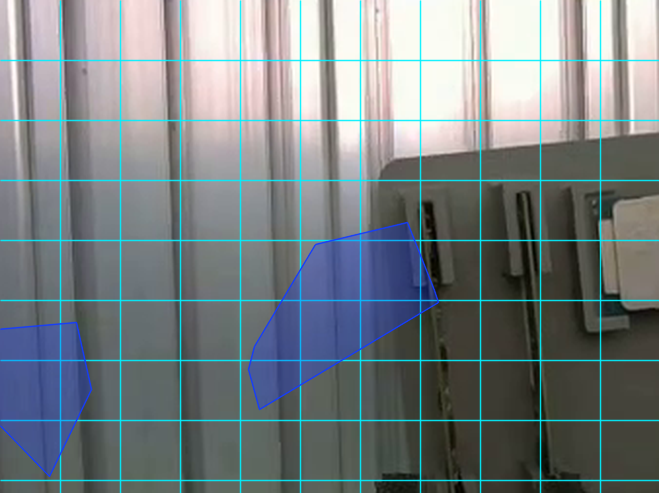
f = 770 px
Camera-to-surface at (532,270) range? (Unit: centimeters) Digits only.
27

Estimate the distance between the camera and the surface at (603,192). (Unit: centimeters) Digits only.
28

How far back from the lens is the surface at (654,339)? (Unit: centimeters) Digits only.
29

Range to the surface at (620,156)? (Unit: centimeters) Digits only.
29

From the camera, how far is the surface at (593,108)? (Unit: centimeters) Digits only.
30

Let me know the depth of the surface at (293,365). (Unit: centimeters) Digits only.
31

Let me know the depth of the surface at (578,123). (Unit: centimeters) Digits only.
30

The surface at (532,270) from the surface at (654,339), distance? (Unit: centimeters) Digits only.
6

